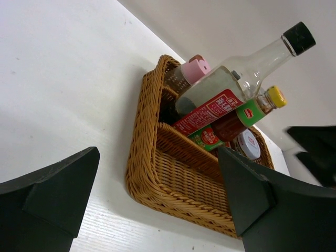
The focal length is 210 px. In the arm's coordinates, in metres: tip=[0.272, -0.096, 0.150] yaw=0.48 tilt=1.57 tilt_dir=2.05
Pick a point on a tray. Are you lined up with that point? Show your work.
Tray: at (173, 178)
Where the gripper would land if lowered straight down: (77, 201)
Error right in the image ≈ 0.138 m
Error up in the image ≈ 0.067 m
Image right, in the arm's axes = (cos(yaw), sin(yaw)) = (cos(0.48), sin(0.48)) = (0.887, 0.462)
Image up, in the arm's axes = (-sin(yaw), cos(yaw)) = (-0.462, 0.887)
Move = error right · image right + error up · image up = 0.138 · (0.887, 0.462) + 0.067 · (-0.462, 0.887) = (0.091, 0.123) m
Goal = tip + move = (0.272, -0.096) + (0.091, 0.123) = (0.363, 0.027) m
Distance to move = √(0.091² + 0.123²) = 0.153 m
Lined up (within 0.02 m)? 0.153 ≥ 0.02, so no
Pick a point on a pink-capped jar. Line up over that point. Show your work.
Pink-capped jar: at (192, 70)
Where the gripper would land if lowered straight down: (77, 201)
Error right in the image ≈ 0.095 m
Error up in the image ≈ 0.218 m
Image right, in the arm's axes = (cos(yaw), sin(yaw)) = (cos(0.48), sin(0.48)) = (0.887, 0.462)
Image up, in the arm's axes = (-sin(yaw), cos(yaw)) = (-0.462, 0.887)
Move = error right · image right + error up · image up = 0.095 · (0.887, 0.462) + 0.218 · (-0.462, 0.887) = (-0.016, 0.237) m
Goal = tip + move = (0.272, -0.096) + (-0.016, 0.237) = (0.256, 0.141) m
Distance to move = √((-0.016)² + 0.237²) = 0.238 m
Lined up before moving (within 0.02 m)? 0.238 ≥ 0.02, so no
